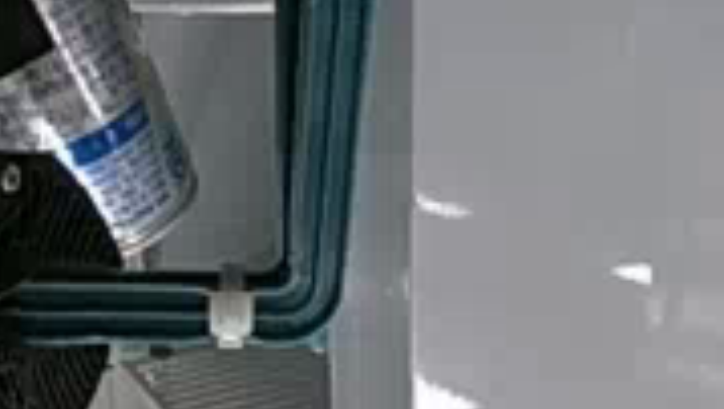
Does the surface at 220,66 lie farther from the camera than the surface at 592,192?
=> Yes
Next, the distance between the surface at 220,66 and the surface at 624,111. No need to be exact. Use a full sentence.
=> The direct distance between the surface at 220,66 and the surface at 624,111 works out to 51 cm.
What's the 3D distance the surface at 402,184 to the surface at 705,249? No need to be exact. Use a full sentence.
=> The distance separating the surface at 402,184 and the surface at 705,249 is roughly 12 cm.
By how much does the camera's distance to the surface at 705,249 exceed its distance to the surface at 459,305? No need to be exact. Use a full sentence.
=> The depth gap between the surface at 459,305 and the farther surface at 705,249 is 5 cm.
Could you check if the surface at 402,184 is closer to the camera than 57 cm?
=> Yes
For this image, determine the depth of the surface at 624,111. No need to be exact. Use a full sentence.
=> By my estimate, the surface at 624,111 is 26 cm from the camera.
